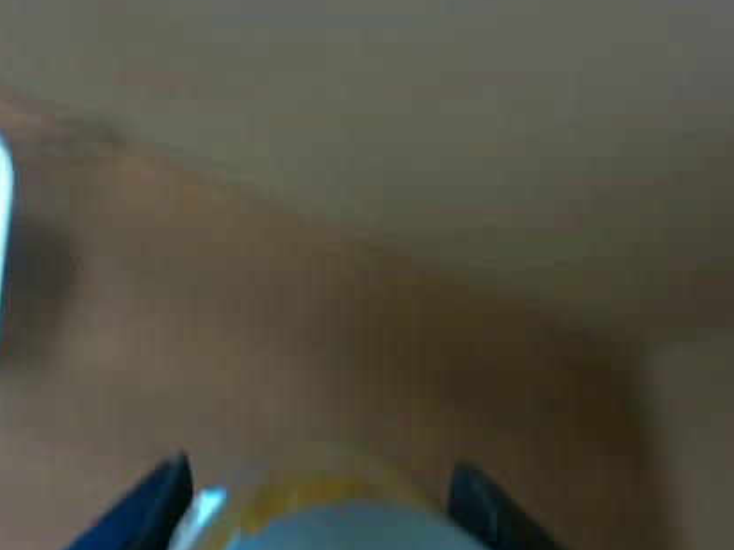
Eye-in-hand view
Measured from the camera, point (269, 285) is 0.483m away.
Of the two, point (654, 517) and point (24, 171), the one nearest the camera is point (24, 171).
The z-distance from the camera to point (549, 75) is 0.352m.
